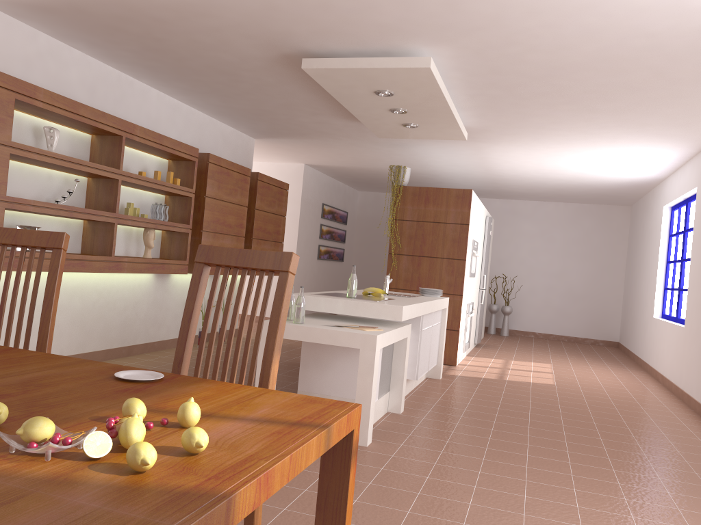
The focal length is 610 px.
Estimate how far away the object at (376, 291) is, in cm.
486.2
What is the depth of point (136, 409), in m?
1.022
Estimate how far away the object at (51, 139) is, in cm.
423.4
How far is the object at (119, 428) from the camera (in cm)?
93.4
